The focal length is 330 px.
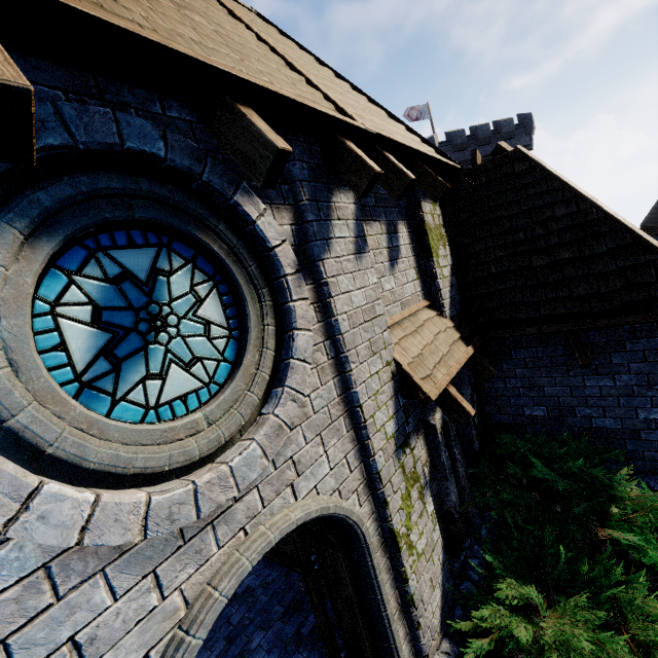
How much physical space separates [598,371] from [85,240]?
6903 millimetres

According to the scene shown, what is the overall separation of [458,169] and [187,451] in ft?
20.4

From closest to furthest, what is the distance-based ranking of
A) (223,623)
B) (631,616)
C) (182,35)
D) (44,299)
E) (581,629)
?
(44,299)
(182,35)
(581,629)
(631,616)
(223,623)

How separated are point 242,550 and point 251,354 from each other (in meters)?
1.35

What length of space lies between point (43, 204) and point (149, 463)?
1.52 metres

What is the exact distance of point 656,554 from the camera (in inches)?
153

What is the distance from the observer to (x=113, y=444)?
185 centimetres

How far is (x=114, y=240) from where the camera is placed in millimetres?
2100

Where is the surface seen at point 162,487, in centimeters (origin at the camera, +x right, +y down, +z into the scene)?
(-97, 93, 193)

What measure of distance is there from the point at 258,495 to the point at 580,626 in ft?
12.0

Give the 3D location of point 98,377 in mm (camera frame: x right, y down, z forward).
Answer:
(-1357, 287, 1935)

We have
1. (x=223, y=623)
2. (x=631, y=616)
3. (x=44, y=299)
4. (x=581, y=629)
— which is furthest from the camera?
(x=223, y=623)

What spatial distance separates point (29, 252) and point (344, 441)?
2.72 metres

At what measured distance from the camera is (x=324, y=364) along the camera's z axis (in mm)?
3125

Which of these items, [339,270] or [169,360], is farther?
[339,270]

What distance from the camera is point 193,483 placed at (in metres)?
2.01

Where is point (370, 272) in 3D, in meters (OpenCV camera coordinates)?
(0.48, -0.65, 3.79)

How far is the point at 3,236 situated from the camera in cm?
158

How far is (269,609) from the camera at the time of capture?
16.4 feet

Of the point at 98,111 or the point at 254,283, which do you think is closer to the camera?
the point at 98,111

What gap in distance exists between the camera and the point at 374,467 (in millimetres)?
3383

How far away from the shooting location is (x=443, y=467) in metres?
4.86

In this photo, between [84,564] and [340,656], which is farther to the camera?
[340,656]
